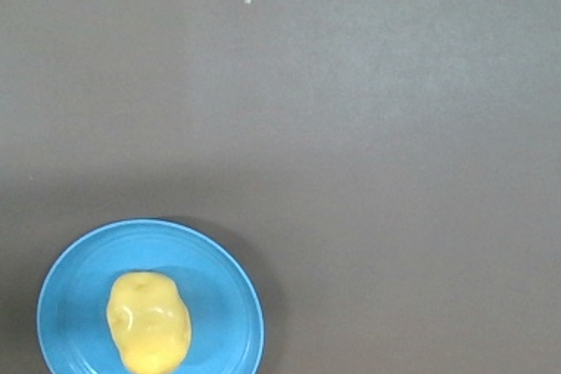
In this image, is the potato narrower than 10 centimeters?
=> Yes.
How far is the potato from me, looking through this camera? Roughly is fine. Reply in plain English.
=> It's roughly 46 centimeters from the lens.
